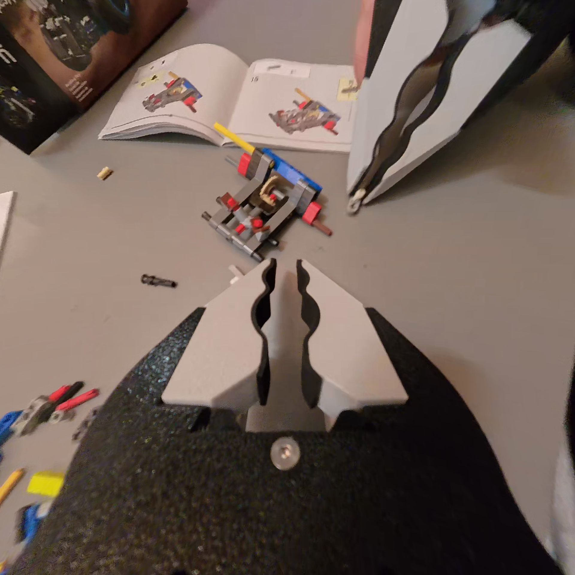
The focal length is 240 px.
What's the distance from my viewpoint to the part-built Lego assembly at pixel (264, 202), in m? 0.177 meters
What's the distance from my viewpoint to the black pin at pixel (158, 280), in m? 0.176 meters
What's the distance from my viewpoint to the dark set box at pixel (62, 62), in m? 0.222 meters
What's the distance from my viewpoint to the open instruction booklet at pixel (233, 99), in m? 0.230 meters
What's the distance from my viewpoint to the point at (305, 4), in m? 0.270 meters
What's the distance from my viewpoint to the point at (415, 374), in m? 0.071 meters
